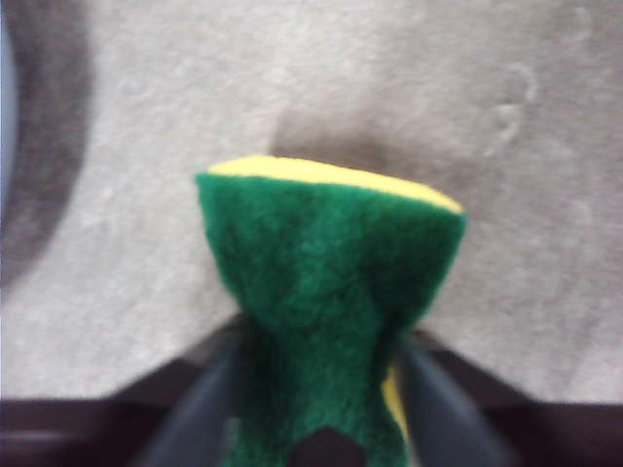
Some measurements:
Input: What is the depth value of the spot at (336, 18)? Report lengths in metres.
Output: 0.138 m
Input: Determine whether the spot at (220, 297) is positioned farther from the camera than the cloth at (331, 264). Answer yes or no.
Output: yes
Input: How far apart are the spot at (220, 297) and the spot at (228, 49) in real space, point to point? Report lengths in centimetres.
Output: 8.1 cm
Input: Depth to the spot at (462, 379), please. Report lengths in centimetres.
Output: 8.9 cm
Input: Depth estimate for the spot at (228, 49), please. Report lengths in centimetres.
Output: 14.1 cm
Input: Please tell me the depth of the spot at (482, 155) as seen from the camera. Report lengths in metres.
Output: 0.138 m
